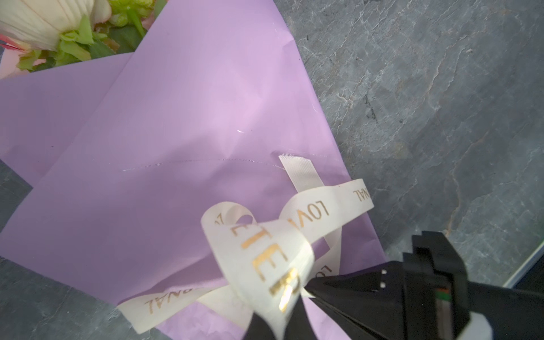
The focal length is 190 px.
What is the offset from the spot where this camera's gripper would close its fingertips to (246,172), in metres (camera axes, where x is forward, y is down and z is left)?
(0.083, -0.046, 0.026)

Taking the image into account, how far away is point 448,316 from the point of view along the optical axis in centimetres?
9.9

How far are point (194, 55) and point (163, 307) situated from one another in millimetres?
189

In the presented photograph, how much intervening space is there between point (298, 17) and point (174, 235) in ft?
0.833

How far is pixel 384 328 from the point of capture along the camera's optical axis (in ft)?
0.378

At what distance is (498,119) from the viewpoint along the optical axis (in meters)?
0.249

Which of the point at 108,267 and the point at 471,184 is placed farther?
the point at 471,184

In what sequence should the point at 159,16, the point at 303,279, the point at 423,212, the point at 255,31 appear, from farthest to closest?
the point at 423,212
the point at 255,31
the point at 159,16
the point at 303,279

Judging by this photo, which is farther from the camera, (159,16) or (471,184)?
(471,184)

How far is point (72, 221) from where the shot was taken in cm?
14.5

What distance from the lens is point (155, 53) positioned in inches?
5.89

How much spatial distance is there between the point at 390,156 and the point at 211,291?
0.226 m

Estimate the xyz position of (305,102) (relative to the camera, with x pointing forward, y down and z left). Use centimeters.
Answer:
(18.6, -5.9, -2.9)

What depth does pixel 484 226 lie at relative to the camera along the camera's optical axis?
0.762 feet

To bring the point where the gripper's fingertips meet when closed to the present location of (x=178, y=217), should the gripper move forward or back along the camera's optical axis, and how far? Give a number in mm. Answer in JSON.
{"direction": "forward", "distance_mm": 69}

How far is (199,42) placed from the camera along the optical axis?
0.520ft

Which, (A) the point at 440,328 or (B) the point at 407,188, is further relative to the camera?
(B) the point at 407,188

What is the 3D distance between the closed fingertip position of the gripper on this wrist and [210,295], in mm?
98

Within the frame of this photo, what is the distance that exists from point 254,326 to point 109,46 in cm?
21.8

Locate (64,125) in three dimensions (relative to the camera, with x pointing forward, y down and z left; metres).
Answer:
(0.153, -0.031, 0.169)

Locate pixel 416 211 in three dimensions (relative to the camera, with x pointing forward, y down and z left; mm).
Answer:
(222, 48, -163)

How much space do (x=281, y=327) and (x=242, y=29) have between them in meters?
0.197

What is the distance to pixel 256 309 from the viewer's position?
2.63 inches

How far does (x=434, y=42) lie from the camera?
9.71 inches

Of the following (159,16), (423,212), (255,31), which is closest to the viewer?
(159,16)

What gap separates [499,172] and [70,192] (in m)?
0.448

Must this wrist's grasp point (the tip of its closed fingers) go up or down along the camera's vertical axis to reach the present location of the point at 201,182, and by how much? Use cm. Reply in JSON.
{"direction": "up", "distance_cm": 3.8}
